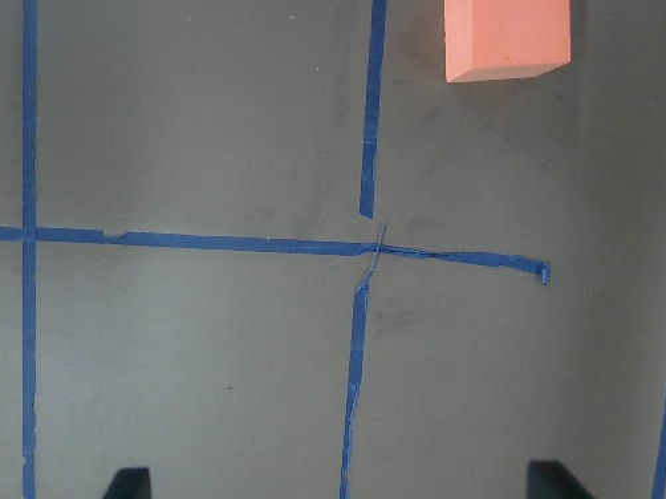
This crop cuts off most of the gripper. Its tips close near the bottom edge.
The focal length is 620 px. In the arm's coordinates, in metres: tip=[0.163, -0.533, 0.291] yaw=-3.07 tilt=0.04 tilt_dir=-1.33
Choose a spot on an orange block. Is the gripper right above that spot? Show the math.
Orange block: pixel (506, 8)
Spot straight below the gripper: (312, 309)
Offset right in the picture ≈ 0.118 m
Offset up in the picture ≈ 0.191 m
Picture right, in the arm's axes = (cos(yaw), sin(yaw)) = (cos(-3.07), sin(-3.07)) = (-0.997, -0.072)
Picture up, in the arm's axes = (-sin(yaw), cos(yaw)) = (0.072, -0.997)
Move = offset right × picture right + offset up × picture up = 0.118 × (-0.997, -0.072) + 0.191 × (0.072, -0.997) = (-0.104, -0.199) m
Goal = tip + move = (0.163, -0.533) + (-0.104, -0.199) = (0.059, -0.732) m
Length of the move = √((-0.104)² + (-0.199)²) = 0.225 m
Lined up (within 0.02 m)? 0.225 ≥ 0.02, so no
